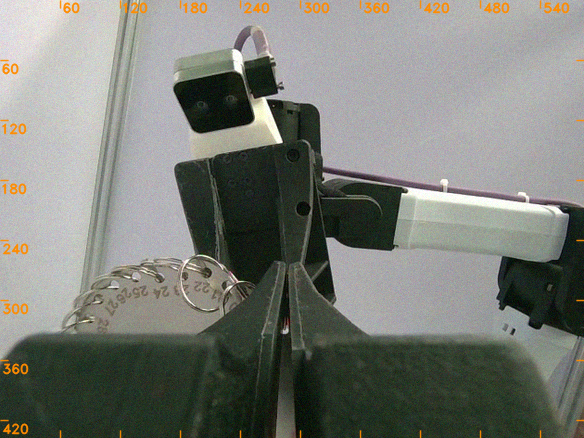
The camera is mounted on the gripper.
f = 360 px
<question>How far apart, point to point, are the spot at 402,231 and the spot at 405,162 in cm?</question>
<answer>approx. 42.2 cm</answer>
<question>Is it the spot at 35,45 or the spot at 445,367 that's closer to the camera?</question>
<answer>the spot at 445,367</answer>
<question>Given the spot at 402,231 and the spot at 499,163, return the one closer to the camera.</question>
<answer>the spot at 402,231</answer>
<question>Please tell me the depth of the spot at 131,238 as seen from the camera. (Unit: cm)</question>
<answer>approx. 84.0 cm</answer>
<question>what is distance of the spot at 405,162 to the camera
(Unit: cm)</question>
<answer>approx. 70.3 cm</answer>
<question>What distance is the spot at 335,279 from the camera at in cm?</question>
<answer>approx. 75.2 cm</answer>
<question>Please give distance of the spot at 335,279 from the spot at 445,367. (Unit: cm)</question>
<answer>approx. 73.3 cm</answer>
